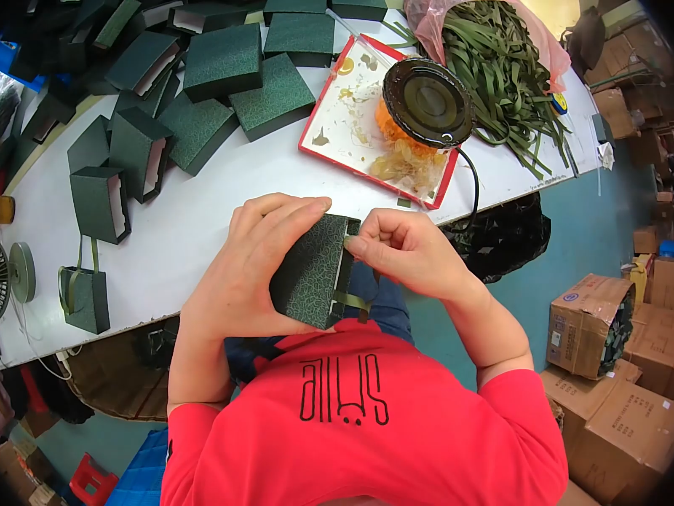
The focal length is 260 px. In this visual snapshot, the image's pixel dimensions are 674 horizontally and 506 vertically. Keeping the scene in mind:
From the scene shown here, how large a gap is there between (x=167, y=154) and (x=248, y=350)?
340mm

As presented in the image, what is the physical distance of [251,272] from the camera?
183mm

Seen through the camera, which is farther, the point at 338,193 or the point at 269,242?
the point at 338,193

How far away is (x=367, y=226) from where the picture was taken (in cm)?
23.1

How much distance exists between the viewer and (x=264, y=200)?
209 millimetres

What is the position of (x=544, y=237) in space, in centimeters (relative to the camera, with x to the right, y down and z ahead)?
(74.4, -5.5, 70.2)

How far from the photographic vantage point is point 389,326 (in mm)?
444

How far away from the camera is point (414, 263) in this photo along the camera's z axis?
0.212 meters

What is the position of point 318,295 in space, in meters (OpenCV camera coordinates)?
(-0.015, 0.034, 0.205)

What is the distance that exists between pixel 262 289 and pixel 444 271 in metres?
0.153

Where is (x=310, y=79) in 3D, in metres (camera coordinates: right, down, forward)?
(-0.036, -0.237, 0.293)

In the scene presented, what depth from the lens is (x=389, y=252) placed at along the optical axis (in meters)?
0.214

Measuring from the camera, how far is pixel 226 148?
0.288 m

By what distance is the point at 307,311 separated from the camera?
21.0 centimetres

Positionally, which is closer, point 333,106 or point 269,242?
point 269,242

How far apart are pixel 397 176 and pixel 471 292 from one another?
162 mm

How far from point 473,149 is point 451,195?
0.094 metres

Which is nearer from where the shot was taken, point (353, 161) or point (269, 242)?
point (269, 242)

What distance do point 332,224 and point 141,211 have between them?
27.6cm

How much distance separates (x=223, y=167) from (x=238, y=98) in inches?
3.50

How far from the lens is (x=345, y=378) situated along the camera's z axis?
238 millimetres
